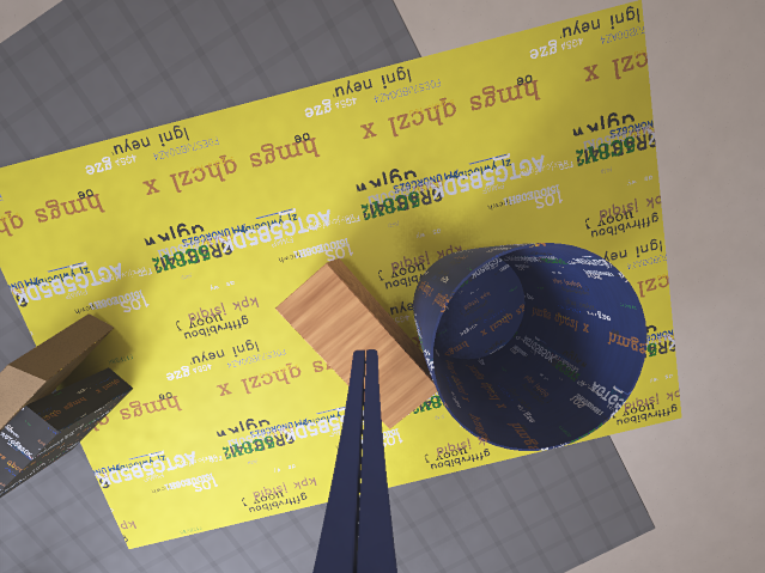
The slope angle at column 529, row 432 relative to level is 89 deg.
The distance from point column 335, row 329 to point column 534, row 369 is 0.171 m.
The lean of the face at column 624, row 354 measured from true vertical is 1 deg.
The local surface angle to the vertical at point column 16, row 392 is 72 deg.
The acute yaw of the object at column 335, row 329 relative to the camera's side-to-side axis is 49 deg.
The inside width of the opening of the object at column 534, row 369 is 0.122 m.
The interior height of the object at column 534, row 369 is 0.121 m.
